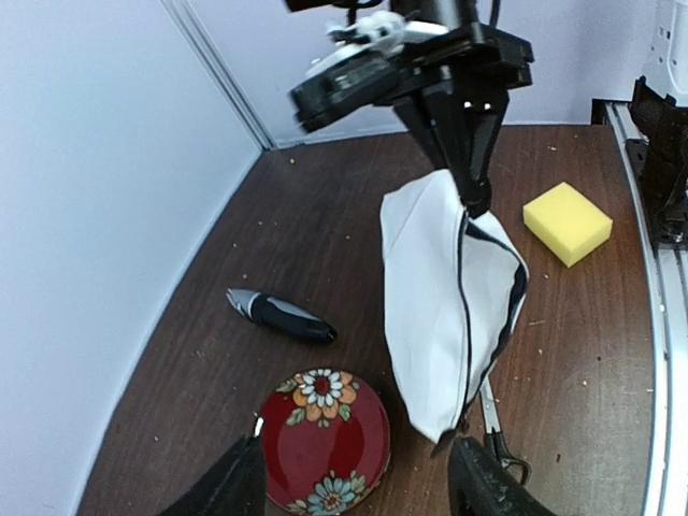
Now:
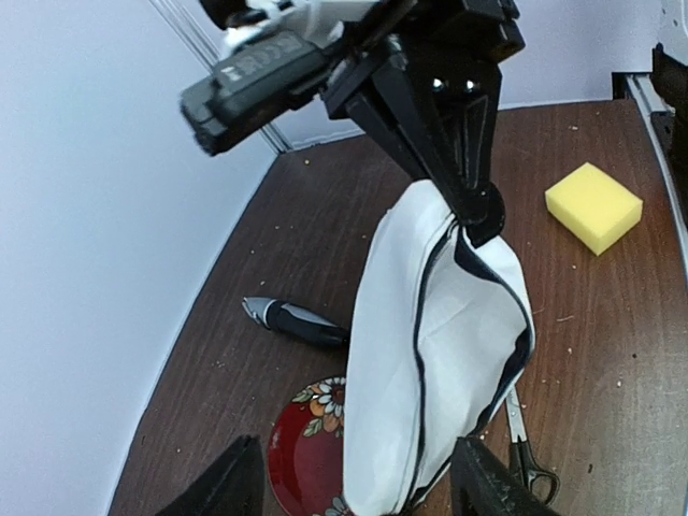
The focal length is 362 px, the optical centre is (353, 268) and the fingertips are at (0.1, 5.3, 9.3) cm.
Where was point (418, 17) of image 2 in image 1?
[466, 55]
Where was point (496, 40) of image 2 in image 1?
[513, 79]
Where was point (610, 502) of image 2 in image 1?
[577, 489]
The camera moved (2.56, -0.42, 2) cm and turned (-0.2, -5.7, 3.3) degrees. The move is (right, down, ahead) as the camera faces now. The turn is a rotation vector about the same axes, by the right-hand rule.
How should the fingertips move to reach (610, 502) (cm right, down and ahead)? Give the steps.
In image 1: (577, 489)
Lens distortion: too large to triangulate
Depth ≈ 18.9 cm
Right of the camera ≈ 19.6 cm
Down from the camera ≈ 17.9 cm
Offset = (right, down, depth) - fingertips = (19.6, 17.9, 18.9) - (0.1, 5.3, 9.3) = (19.5, 12.6, 9.6) cm
Between the fingers? no
